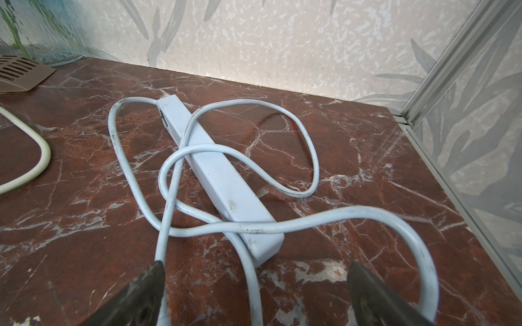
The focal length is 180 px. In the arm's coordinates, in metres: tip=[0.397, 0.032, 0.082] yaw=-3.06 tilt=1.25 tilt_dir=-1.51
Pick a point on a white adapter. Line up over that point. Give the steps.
White adapter: at (236, 201)
Spot straight below the gripper: (251, 289)
Error right in the image ~ -0.014 m
Error up in the image ~ 0.056 m
Image right, in the arm's axes = (cos(yaw), sin(yaw)) = (cos(-3.06), sin(-3.06)) = (-0.997, -0.082)
Image up, in the arm's axes = (-sin(yaw), cos(yaw)) = (0.082, -0.997)
Move = error right * image right + error up * image up = -0.014 * (-0.997, -0.082) + 0.056 * (0.082, -0.997) = (0.019, -0.055) m
Goal = tip + move = (0.397, 0.032) + (0.019, -0.055) = (0.416, -0.023) m
Distance to move = sqrt(0.019**2 + (-0.055)**2) = 0.058 m
Lined up before the move (within 0.02 m)? 0.058 >= 0.02, so no
